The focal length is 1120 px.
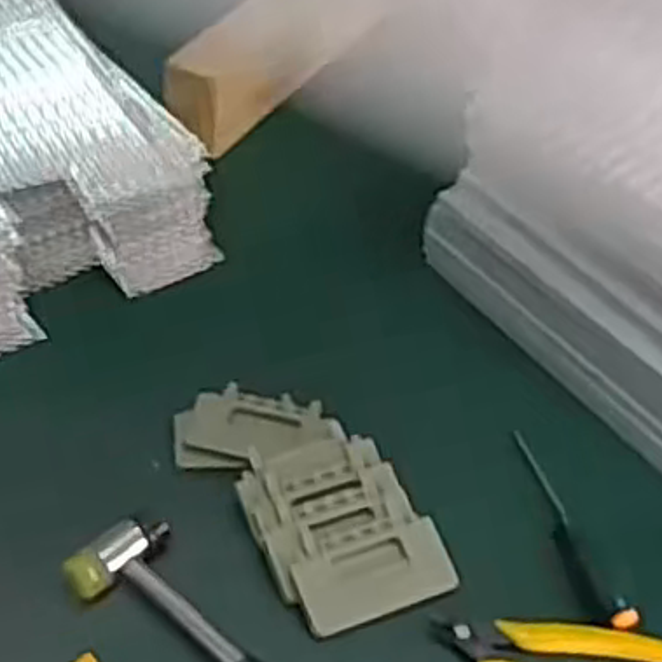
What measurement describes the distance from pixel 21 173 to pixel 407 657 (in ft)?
1.222

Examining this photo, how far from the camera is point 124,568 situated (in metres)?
0.570

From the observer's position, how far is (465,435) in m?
0.784

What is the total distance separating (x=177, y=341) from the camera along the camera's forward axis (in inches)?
29.89

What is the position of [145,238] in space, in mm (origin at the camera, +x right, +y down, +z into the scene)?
(-121, -60, 733)

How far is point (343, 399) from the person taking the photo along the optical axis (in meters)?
0.800

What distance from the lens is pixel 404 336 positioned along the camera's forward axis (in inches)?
31.09

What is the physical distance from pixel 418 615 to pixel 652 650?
11.8 centimetres

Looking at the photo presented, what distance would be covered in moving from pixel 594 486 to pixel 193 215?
0.314m

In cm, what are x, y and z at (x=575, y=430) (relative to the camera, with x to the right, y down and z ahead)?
(15.6, 6.7, 75.0)

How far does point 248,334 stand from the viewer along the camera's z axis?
0.780 metres

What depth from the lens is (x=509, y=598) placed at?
0.769 metres

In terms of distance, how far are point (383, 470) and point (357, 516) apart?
3.6cm

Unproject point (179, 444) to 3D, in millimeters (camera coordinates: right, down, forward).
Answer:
(-89, 66, 647)

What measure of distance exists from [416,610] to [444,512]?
21.0 centimetres

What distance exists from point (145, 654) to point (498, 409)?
0.322 meters

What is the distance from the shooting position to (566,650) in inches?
22.86

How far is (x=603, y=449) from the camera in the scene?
74.1 cm
